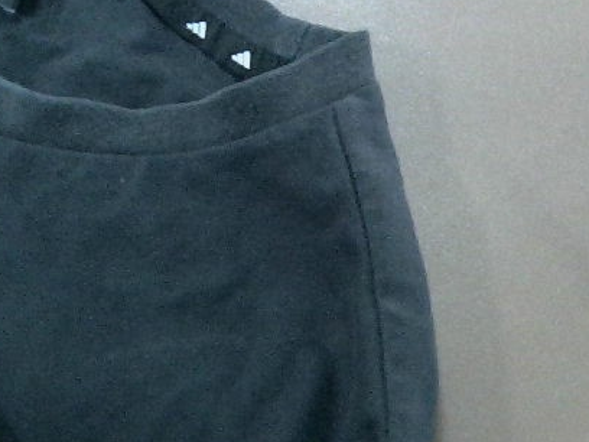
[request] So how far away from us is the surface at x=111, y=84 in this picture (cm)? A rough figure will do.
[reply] 20
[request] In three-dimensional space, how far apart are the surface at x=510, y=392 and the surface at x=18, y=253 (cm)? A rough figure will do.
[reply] 14
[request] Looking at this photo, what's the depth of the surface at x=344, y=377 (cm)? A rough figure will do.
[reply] 17
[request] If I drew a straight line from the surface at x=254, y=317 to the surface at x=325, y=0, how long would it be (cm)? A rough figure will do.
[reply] 10
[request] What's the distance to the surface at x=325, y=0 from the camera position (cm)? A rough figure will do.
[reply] 20
